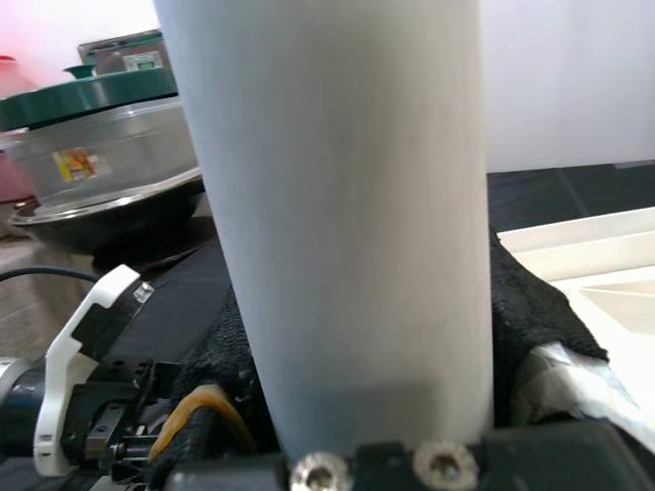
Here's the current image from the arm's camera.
Question: Depth estimate for the spot at pixel <243, 342>, please. I need it in meters.
Answer: About 0.066 metres from the camera.

Question: Can you tell how far the spot at pixel <107, 414> is from the camera in meters?
Answer: Looks like 0.220 metres.

Question: depth of the spot at pixel <324, 336>
I need it in meters.
Answer: Approximately 0.058 metres.

Question: What's the camera depth reading for the spot at pixel <457, 419> in meters?
Answer: It's about 0.061 metres away.

Question: Depth reading at the spot at pixel <76, 370> in meters?
Answer: The depth is 0.220 metres.

Question: How much distance separates the camera from the spot at pixel <228, 321> in meters?
Answer: Roughly 0.070 metres from the viewpoint.

Question: Work out how far the spot at pixel <123, 51> is from the camera's viewpoint. I need it in meters.
Answer: It's about 0.804 metres away.

